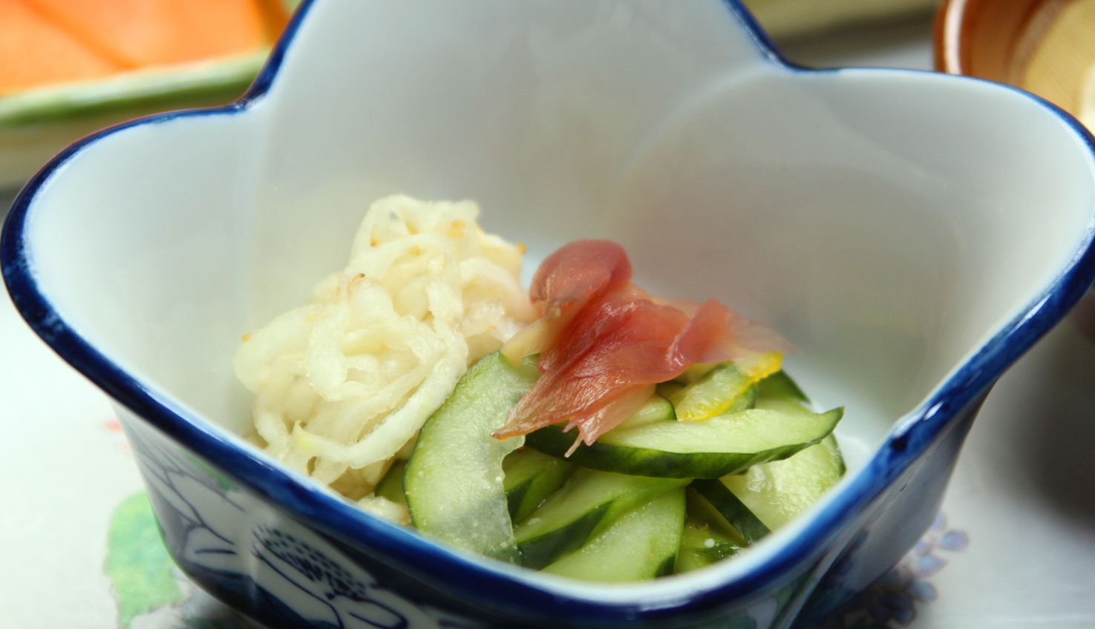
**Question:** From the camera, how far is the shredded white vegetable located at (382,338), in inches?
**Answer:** The shredded white vegetable located at (382,338) sits about 5.9 in away.

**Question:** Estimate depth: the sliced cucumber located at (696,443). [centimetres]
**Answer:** 13.7 cm.

